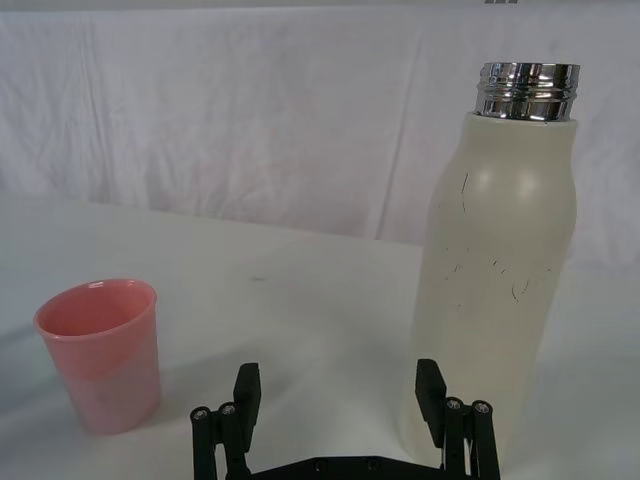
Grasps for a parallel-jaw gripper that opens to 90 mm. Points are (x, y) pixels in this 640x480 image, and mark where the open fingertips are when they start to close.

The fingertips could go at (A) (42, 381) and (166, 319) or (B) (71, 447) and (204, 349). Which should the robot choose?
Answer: A

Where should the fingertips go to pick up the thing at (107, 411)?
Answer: [[23, 368], [177, 323]]

